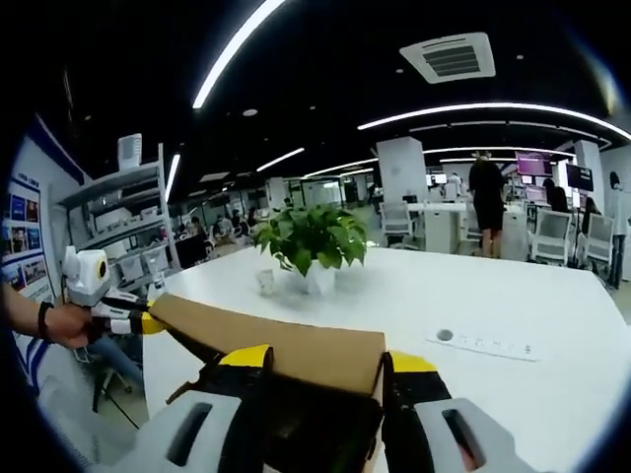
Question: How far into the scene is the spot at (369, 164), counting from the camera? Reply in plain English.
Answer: The depth at the spot at (369, 164) is 5.64 meters.

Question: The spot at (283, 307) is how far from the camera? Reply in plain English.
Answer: The depth at the spot at (283, 307) is 0.64 meters.

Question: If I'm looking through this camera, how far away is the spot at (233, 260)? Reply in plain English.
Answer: The range from the camera to the spot at (233, 260) is 1.38 meters.

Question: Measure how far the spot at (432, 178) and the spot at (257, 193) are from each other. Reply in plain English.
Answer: As the crow flies, the spot at (432, 178) to the spot at (257, 193) is 5.39 meters.

